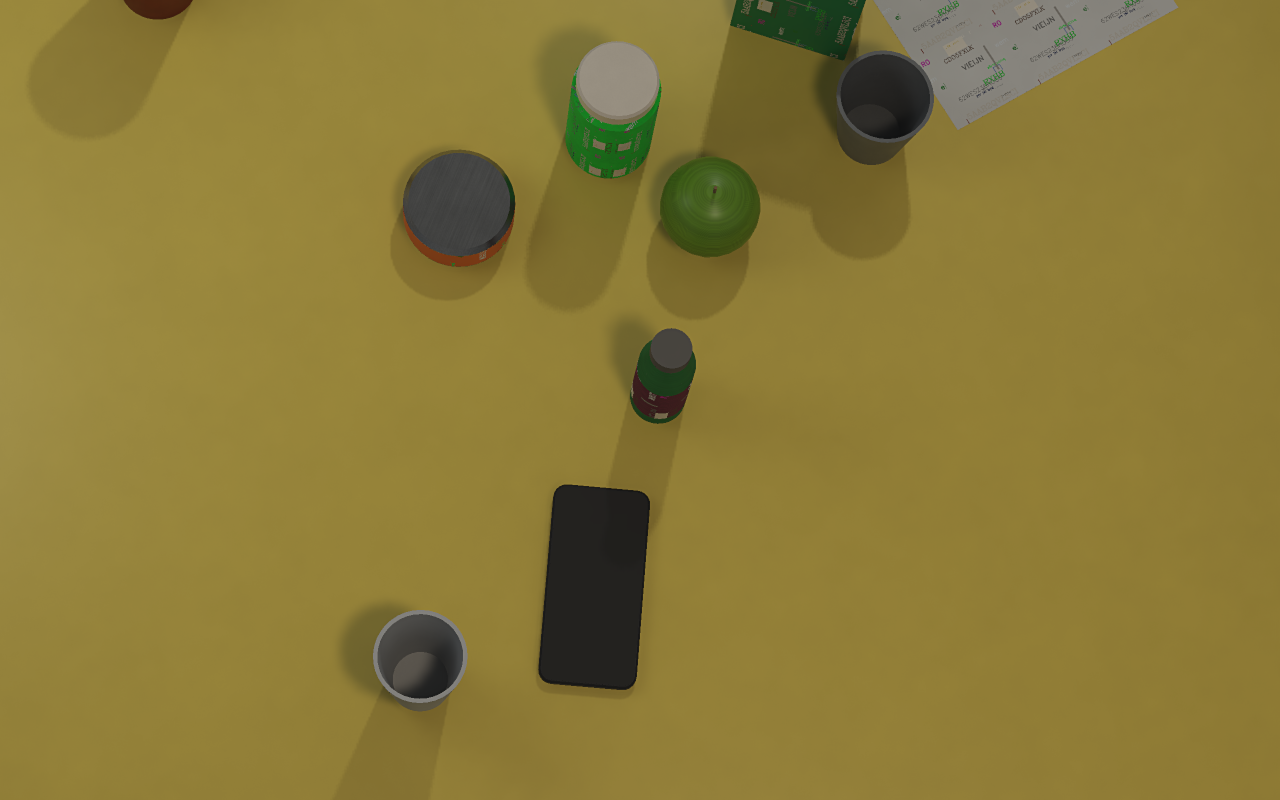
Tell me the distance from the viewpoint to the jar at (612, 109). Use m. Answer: Approx. 2.23 m
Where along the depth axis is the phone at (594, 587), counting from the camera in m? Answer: Approx. 2.26 m
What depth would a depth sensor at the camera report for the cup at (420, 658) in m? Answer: Approx. 2.24 m
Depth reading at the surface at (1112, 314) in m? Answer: Approx. 2.35 m
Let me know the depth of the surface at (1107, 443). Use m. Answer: Approx. 2.32 m
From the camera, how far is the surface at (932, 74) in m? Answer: Approx. 2.39 m
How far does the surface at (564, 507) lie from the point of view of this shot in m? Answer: Approx. 2.27 m
